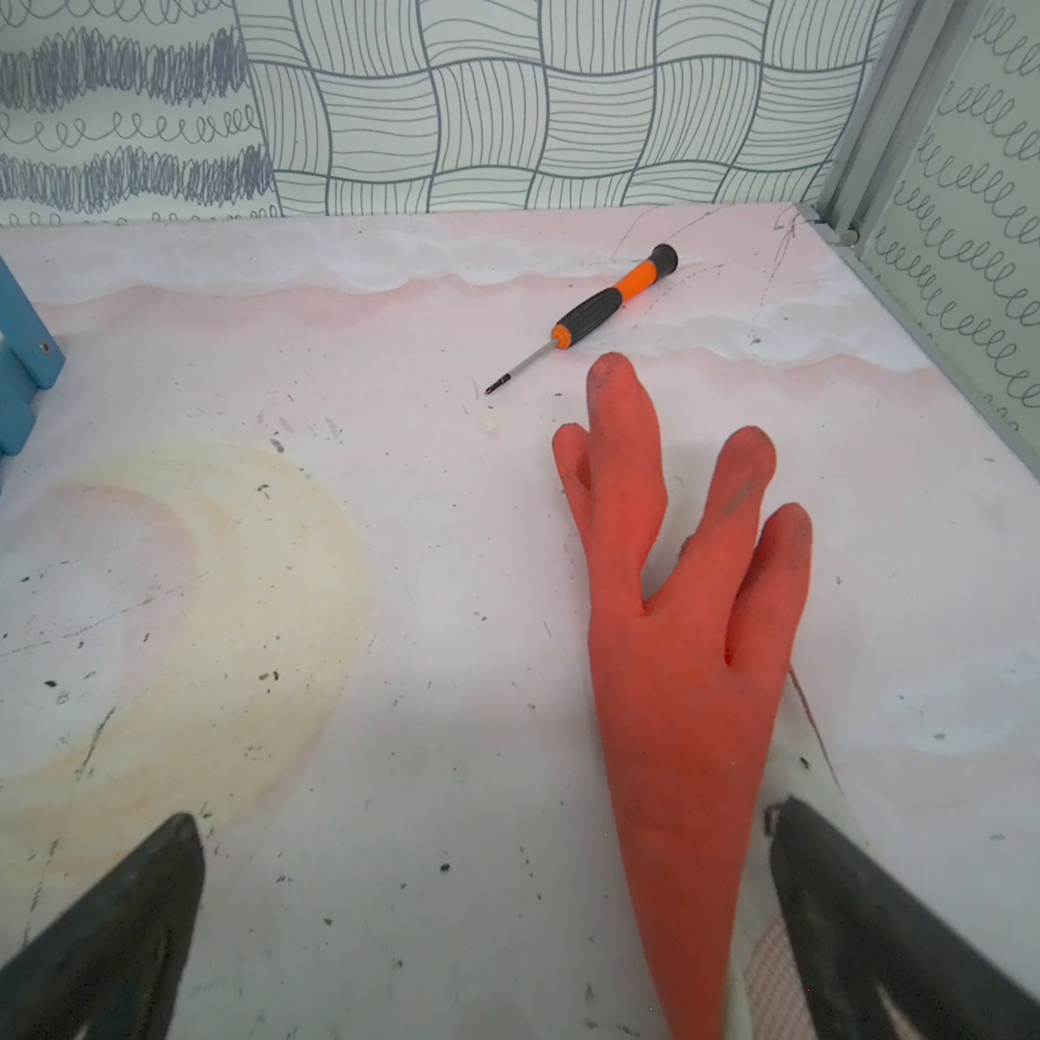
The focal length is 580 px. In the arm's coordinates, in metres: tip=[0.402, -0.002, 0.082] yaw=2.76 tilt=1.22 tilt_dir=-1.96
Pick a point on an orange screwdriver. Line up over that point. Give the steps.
Orange screwdriver: pixel (588, 315)
Where the gripper would land: (475, 925)
Gap right in the picture ≈ 0.052 m
Gap up in the picture ≈ 0.229 m
Picture right, in the arm's axes = (cos(yaw), sin(yaw)) = (cos(2.76), sin(2.76)) = (-0.928, 0.372)
Picture up, in the arm's axes = (-sin(yaw), cos(yaw)) = (-0.372, -0.928)
Move = gap right * picture right + gap up * picture up = 0.052 * (-0.928, 0.372) + 0.229 * (-0.372, -0.928) = (-0.133, -0.193) m
Goal = tip + move = (0.402, -0.002) + (-0.133, -0.193) = (0.269, -0.195) m
Distance to move = sqrt((-0.133)^2 + (-0.193)^2) = 0.234 m
Lined up already (within 0.02 m)? 0.234 >= 0.02, so no
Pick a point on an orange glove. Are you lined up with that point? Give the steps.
Orange glove: pixel (692, 652)
Where the gripper would land: (475, 925)
Gap right in the picture ≈ 0.057 m
Gap up in the picture ≈ 0.053 m
Picture right, in the arm's axes = (cos(yaw), sin(yaw)) = (cos(2.76), sin(2.76)) = (-0.928, 0.372)
Picture up, in the arm's axes = (-sin(yaw), cos(yaw)) = (-0.372, -0.928)
Move = gap right * picture right + gap up * picture up = 0.057 * (-0.928, 0.372) + 0.053 * (-0.372, -0.928) = (-0.073, -0.028) m
Goal = tip + move = (0.402, -0.002) + (-0.073, -0.028) = (0.329, -0.030) m
Distance to move = sqrt((-0.073)^2 + (-0.028)^2) = 0.078 m
Lined up (within 0.02 m)? 0.078 >= 0.02, so no
